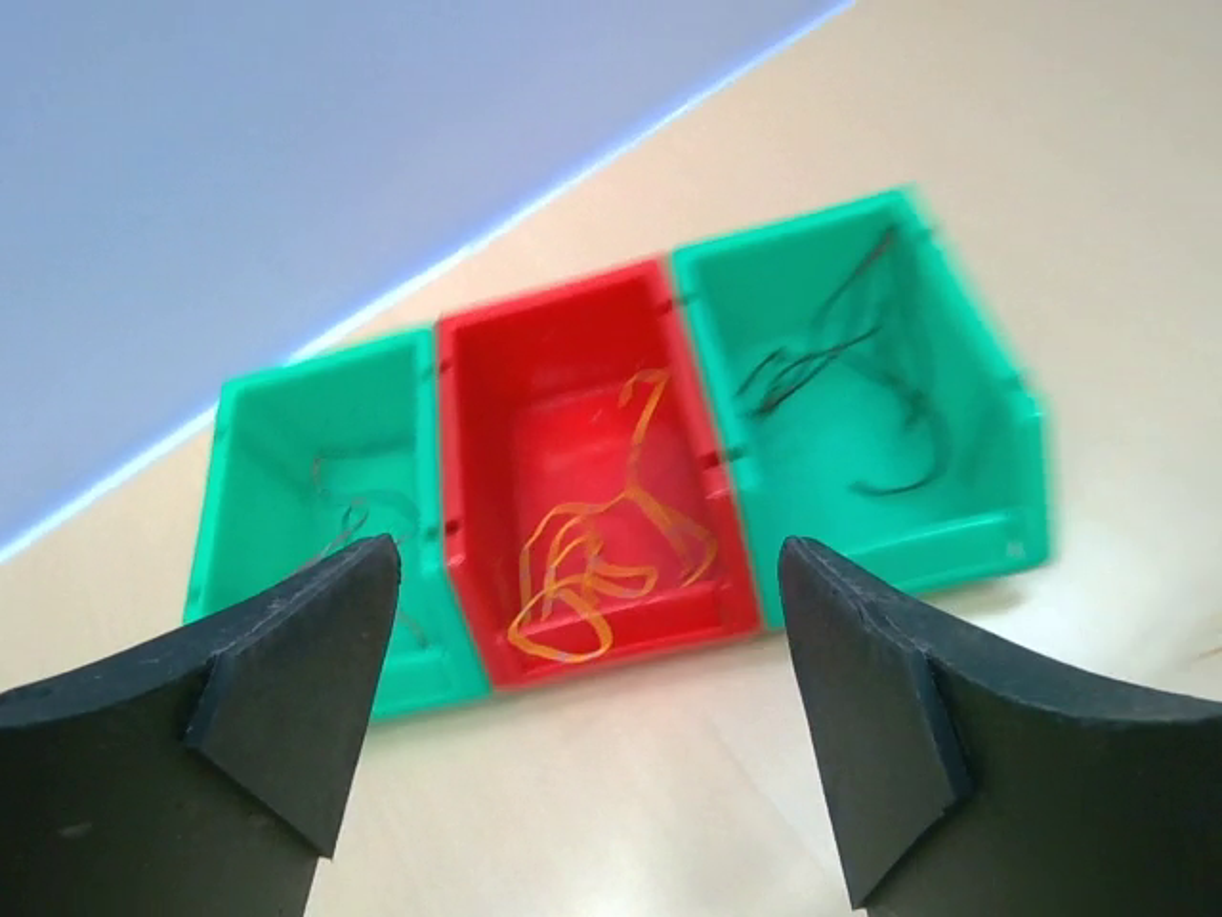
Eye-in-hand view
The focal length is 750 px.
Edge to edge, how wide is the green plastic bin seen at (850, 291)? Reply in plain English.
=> The breadth of the green plastic bin seen at (850, 291) is about 0.119 m.
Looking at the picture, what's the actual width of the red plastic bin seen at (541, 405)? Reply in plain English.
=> Width-wise, the red plastic bin seen at (541, 405) comes in at 0.117 m.
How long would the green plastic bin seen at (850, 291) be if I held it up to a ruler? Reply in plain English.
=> From one end to the other, the green plastic bin seen at (850, 291) is roughly 0.182 m.
